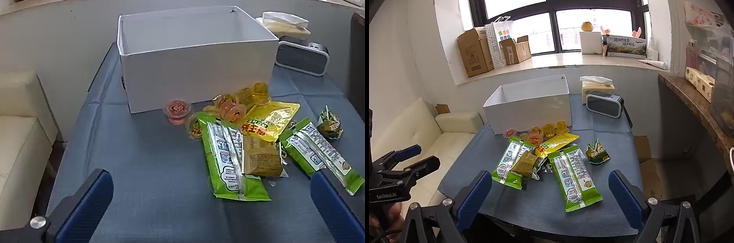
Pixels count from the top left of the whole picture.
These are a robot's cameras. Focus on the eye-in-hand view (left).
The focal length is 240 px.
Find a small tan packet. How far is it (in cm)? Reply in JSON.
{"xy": [262, 161], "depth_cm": 29.9}
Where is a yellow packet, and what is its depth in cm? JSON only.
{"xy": [269, 122], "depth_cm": 38.7}
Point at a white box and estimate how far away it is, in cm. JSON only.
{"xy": [197, 61], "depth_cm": 39.5}
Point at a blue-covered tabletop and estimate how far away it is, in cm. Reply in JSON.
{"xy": [156, 205], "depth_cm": 28.7}
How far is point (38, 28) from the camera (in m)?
0.64
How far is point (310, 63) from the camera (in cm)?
54.8
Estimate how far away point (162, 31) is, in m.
0.54
